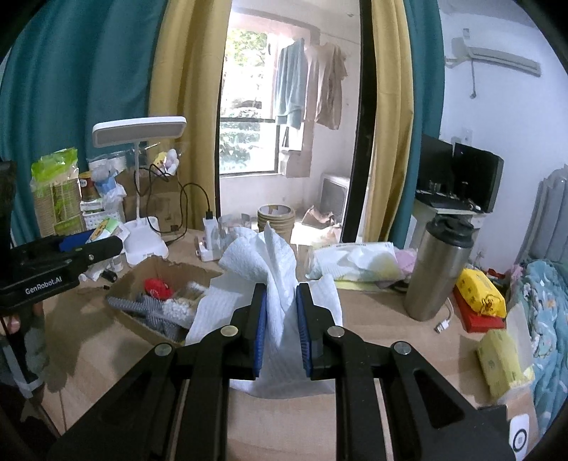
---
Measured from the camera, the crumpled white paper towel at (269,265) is 13 centimetres away.
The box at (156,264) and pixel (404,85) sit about 111 centimetres from each other.
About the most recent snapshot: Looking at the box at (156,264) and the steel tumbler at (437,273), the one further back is the box.
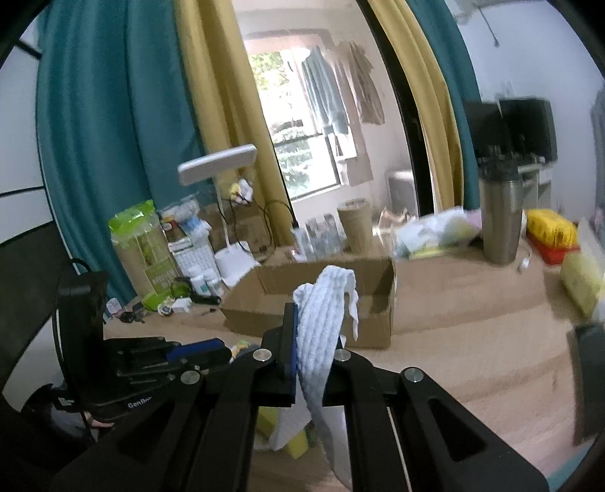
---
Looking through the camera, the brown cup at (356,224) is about 48 centimetres away.
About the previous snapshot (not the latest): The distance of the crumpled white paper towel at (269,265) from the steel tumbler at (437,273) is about 28 centimetres.
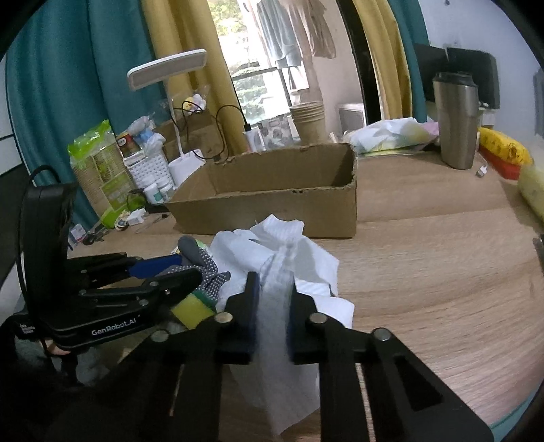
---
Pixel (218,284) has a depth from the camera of 18 centimetres.
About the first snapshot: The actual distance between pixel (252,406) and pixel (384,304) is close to 28 centimetres.
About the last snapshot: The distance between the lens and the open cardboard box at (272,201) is 21 centimetres.
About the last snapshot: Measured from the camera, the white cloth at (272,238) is 21 centimetres away.
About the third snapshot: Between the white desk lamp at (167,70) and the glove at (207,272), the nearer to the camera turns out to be the glove.
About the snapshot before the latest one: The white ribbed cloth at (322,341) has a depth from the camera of 9 centimetres.
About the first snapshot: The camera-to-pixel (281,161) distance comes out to 244 centimetres.
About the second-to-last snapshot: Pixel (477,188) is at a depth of 88 centimetres.
